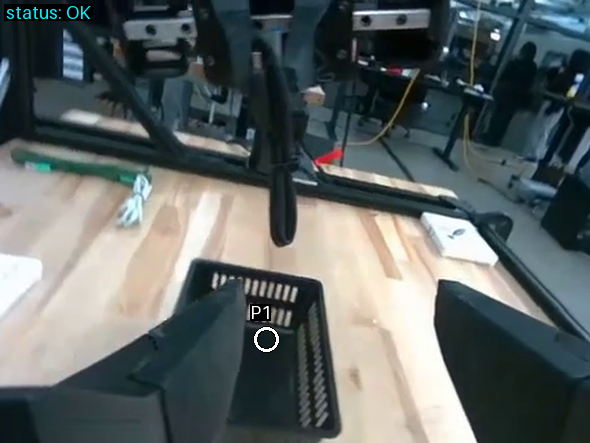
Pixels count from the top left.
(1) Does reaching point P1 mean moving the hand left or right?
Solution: left
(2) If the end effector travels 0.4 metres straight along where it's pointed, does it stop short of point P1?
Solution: no
